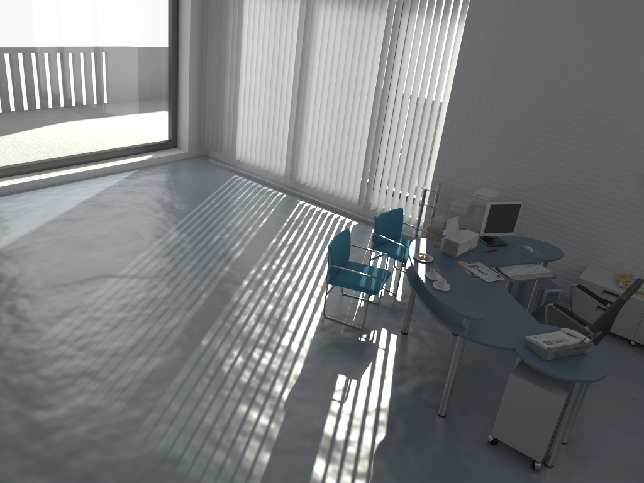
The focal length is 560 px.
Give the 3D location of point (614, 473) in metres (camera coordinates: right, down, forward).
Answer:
(1.98, 1.57, 3.77)

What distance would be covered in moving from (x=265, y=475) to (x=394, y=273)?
310 cm

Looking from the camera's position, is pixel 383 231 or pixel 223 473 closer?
pixel 223 473

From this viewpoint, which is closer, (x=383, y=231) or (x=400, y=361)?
(x=400, y=361)

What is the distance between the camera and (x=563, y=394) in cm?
350

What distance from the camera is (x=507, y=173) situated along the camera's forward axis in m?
6.05

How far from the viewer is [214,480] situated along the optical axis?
334cm

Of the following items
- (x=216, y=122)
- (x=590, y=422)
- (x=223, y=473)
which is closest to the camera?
(x=223, y=473)

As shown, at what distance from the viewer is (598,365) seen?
141 inches

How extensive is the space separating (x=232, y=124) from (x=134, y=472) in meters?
6.14

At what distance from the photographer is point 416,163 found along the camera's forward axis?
678 cm

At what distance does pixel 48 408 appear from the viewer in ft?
12.2

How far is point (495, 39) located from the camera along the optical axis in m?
5.75

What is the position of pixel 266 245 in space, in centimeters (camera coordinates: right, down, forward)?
(-63, 5, 637)

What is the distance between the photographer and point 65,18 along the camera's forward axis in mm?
7024

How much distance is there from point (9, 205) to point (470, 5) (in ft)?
18.5

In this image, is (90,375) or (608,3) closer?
(90,375)

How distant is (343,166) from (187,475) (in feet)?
16.3

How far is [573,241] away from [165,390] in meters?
4.30

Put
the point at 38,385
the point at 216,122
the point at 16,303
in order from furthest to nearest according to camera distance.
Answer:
the point at 216,122
the point at 16,303
the point at 38,385

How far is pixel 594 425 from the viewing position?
165 inches

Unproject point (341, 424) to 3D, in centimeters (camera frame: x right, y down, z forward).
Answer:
(14, 128, 389)

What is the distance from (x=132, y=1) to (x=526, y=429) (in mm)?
7219
